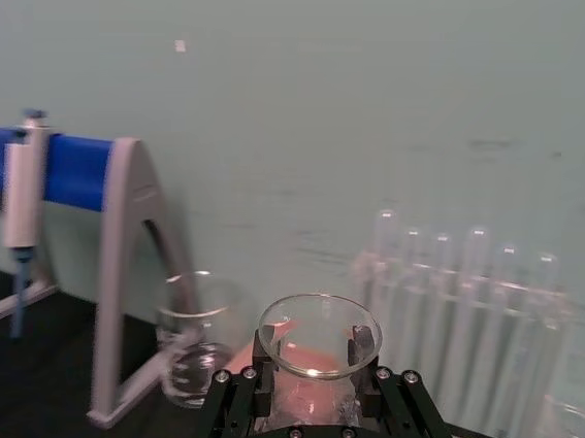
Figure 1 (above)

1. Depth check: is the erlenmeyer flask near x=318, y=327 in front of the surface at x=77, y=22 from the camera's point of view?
Yes.
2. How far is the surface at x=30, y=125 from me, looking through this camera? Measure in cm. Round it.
39
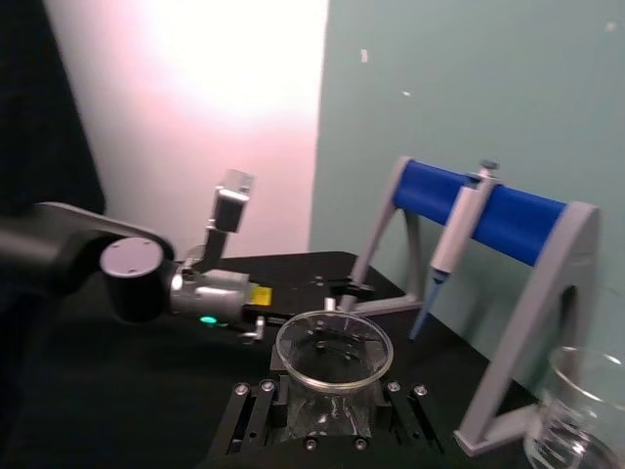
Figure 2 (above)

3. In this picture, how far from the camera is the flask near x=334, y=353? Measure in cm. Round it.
17
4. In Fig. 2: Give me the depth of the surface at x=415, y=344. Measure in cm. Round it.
59
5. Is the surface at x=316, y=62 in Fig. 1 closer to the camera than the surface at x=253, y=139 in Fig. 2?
Yes.
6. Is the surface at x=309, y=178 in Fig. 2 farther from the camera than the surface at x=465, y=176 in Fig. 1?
Yes.
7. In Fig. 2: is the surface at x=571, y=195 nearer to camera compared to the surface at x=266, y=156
Yes.
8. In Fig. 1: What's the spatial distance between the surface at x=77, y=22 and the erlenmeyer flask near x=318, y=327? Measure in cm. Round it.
49
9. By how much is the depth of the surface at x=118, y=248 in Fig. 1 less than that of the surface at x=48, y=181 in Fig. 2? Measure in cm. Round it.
41
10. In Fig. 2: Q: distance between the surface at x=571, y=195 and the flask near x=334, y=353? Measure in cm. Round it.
42
